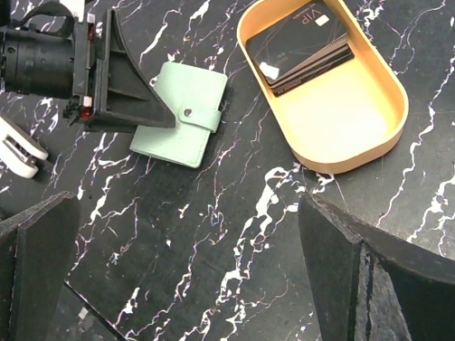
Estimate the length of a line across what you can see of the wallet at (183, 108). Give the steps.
True size: about 10.6 cm
Endpoints: (166, 160), (197, 67)
Size in pixels = sqrt((197 - 166)^2 + (160 - 67)^2) = 98 px
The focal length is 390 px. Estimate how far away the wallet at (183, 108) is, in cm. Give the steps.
Distance = focal length * true size / size in pixels = 390 * 10.6 / 98 = 42.2 cm
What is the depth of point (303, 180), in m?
0.361
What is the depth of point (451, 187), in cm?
31.5
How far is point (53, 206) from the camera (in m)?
0.125
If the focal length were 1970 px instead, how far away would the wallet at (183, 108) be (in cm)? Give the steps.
Distance = focal length * true size / size in pixels = 1970 * 10.6 / 98 = 213.1 cm
